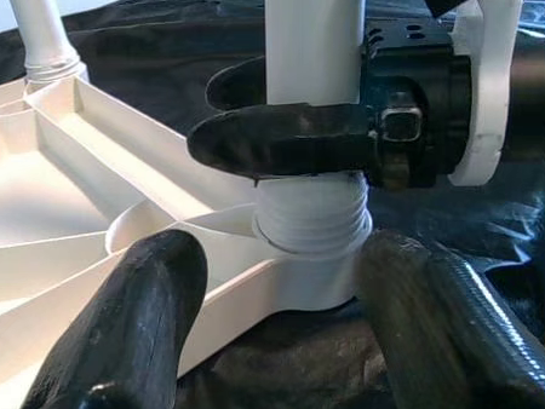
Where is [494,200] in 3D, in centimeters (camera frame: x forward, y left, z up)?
(26.7, -11.6, 0.2)

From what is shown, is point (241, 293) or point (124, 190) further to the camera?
point (124, 190)

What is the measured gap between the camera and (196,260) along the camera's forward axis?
0.309ft

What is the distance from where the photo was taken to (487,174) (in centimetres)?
17.2

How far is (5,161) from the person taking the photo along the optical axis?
0.321 metres

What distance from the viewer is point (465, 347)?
0.214 feet

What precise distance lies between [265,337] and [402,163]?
88 millimetres

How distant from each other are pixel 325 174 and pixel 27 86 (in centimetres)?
29.9

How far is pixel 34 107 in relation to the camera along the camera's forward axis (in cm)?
34.3

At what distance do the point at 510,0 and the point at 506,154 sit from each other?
54 millimetres

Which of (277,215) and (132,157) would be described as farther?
(132,157)

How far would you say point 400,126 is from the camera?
0.532ft

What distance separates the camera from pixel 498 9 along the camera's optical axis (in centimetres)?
14.7

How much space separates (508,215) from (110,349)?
0.783 feet

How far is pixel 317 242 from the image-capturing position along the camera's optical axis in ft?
0.636

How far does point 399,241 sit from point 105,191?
0.216 meters

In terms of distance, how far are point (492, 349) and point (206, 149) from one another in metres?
0.126

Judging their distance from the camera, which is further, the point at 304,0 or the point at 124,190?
the point at 124,190

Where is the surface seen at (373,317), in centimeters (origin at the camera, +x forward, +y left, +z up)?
(9.4, -1.9, -2.1)

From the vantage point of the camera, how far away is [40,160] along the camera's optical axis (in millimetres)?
320

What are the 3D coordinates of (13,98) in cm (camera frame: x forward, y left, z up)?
(36.8, 19.9, 8.2)
